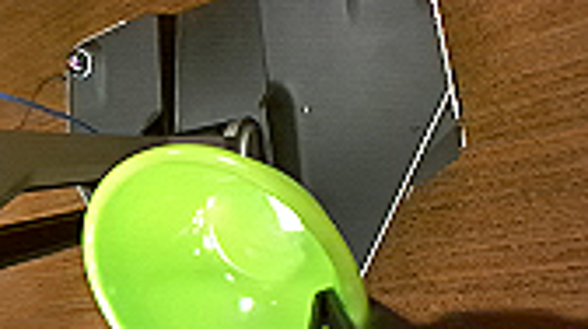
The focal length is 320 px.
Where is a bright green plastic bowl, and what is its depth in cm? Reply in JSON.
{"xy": [215, 246], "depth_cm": 16.7}
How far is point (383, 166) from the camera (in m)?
0.389
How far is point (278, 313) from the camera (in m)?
0.157
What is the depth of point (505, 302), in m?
0.644
